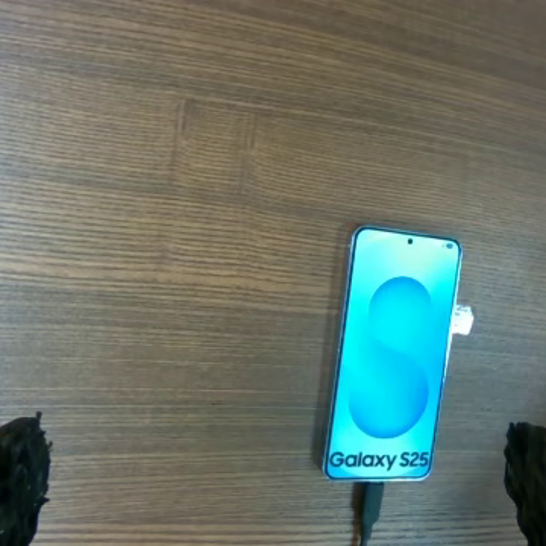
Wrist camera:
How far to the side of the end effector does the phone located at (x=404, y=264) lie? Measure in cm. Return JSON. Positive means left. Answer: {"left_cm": -6.8}
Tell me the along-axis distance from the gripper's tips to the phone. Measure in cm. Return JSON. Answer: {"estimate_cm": 18.4}
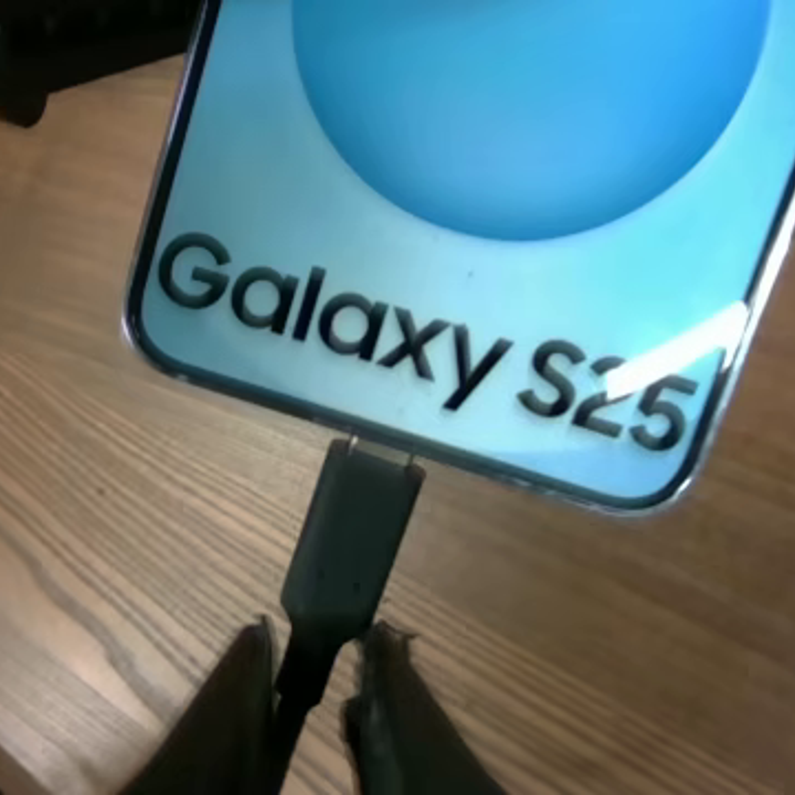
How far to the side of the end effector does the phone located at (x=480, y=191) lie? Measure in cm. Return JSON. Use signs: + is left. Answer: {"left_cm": -1.8}
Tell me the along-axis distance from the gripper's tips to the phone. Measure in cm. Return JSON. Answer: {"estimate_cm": 1.0}
